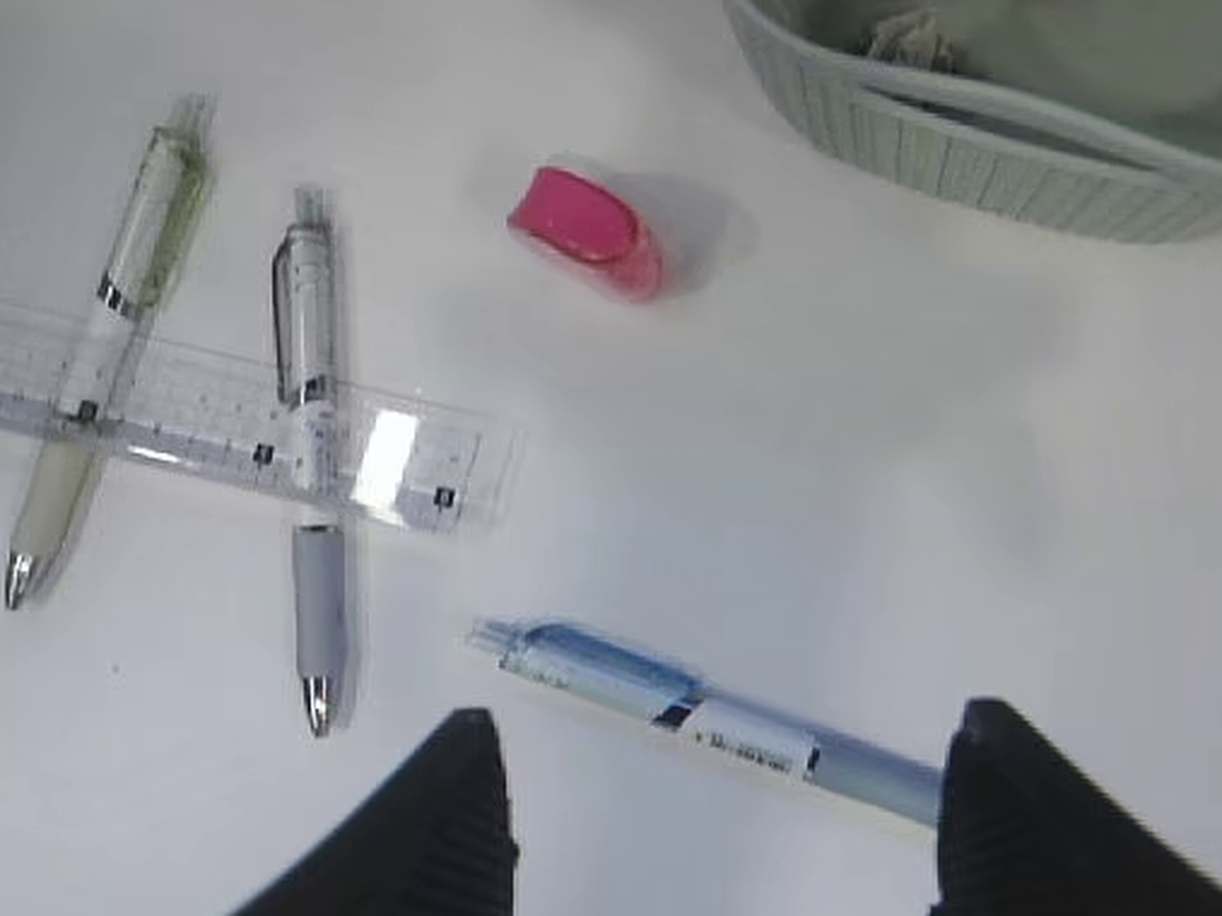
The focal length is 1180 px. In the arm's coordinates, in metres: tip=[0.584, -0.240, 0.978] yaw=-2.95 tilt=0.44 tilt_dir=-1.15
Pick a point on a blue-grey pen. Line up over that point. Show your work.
Blue-grey pen: pixel (570, 656)
Spot straight below the gripper: (779, 591)
Offset right in the image: about -0.053 m
Offset up in the image: about -0.016 m
Image right, in the arm's axes = (cos(yaw), sin(yaw)) = (cos(-2.95), sin(-2.95)) = (-0.982, -0.190)
Image up, in the arm's axes = (-sin(yaw), cos(yaw)) = (0.190, -0.982)
Move = offset right * image right + offset up * image up = -0.053 * (-0.982, -0.190) + (-0.016) * (0.190, -0.982) = (0.049, 0.026) m
Goal = tip + move = (0.584, -0.240) + (0.049, 0.026) = (0.633, -0.214) m
Length of the move = sqrt(0.049^2 + 0.026^2) = 0.055 m
Lined up before moving (within 0.02 m)? 0.055 >= 0.02, so no
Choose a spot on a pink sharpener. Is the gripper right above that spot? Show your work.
Pink sharpener: pixel (565, 210)
Spot straight below the gripper: (779, 591)
Offset right in the image: about -0.051 m
Offset up in the image: about 0.094 m
Image right, in the arm's axes = (cos(yaw), sin(yaw)) = (cos(-2.95), sin(-2.95)) = (-0.982, -0.190)
Image up, in the arm's axes = (-sin(yaw), cos(yaw)) = (0.190, -0.982)
Move = offset right * image right + offset up * image up = -0.051 * (-0.982, -0.190) + 0.094 * (0.190, -0.982) = (0.068, -0.083) m
Goal = tip + move = (0.584, -0.240) + (0.068, -0.083) = (0.652, -0.323) m
Length of the move = sqrt(0.068^2 + (-0.083)^2) = 0.107 m
Lined up (within 0.02 m)? 0.107 >= 0.02, so no
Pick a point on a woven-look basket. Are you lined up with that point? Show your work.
Woven-look basket: pixel (1175, 100)
Spot straight below the gripper: (779, 591)
Offset right in the image: about 0.103 m
Offset up in the image: about 0.129 m
Image right, in the arm's axes = (cos(yaw), sin(yaw)) = (cos(-2.95), sin(-2.95)) = (-0.982, -0.190)
Image up, in the arm's axes = (-sin(yaw), cos(yaw)) = (0.190, -0.982)
Move = offset right * image right + offset up * image up = 0.103 * (-0.982, -0.190) + 0.129 * (0.190, -0.982) = (-0.077, -0.146) m
Goal = tip + move = (0.584, -0.240) + (-0.077, -0.146) = (0.507, -0.386) m
Length of the move = sqrt((-0.077)^2 + (-0.146)^2) = 0.165 m
Lined up (within 0.02 m)? 0.165 >= 0.02, so no
